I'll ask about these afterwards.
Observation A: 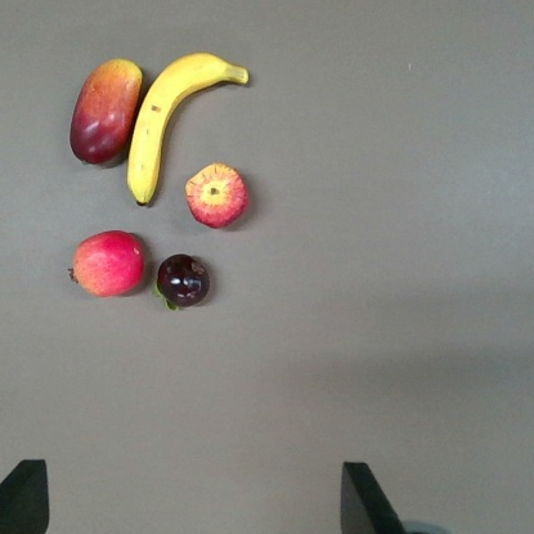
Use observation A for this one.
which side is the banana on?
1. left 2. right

1.

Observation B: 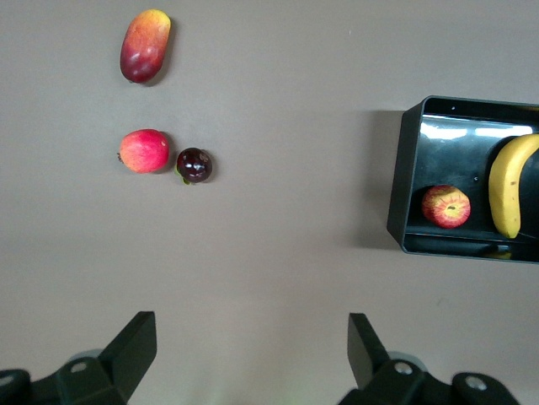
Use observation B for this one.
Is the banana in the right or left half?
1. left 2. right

2.

